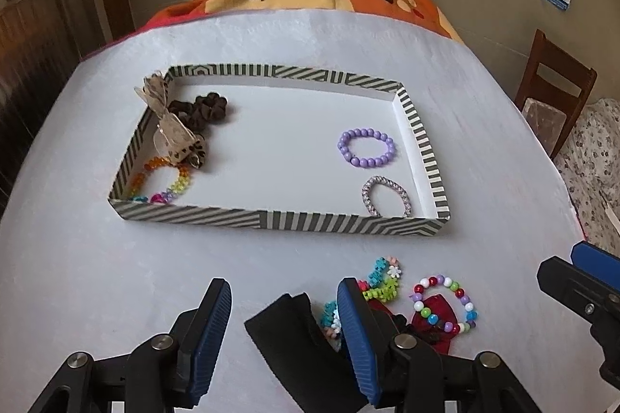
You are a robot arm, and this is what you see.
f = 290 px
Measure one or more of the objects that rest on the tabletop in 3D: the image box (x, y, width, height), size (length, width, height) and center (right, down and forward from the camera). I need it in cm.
- striped cardboard box: [108, 64, 342, 172], [35.7, 23.8, 2.6], [-3.9, -8.1, 32.0] cm

